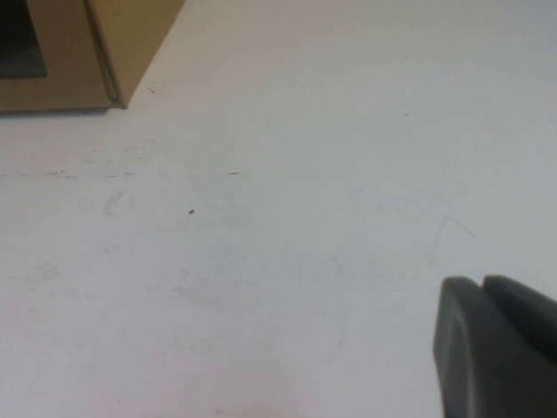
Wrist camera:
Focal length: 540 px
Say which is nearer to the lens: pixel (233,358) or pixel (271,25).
pixel (233,358)
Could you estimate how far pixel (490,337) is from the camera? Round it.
0.09m
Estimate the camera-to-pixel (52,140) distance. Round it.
0.42m
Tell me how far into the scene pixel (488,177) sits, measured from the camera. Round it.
0.34m
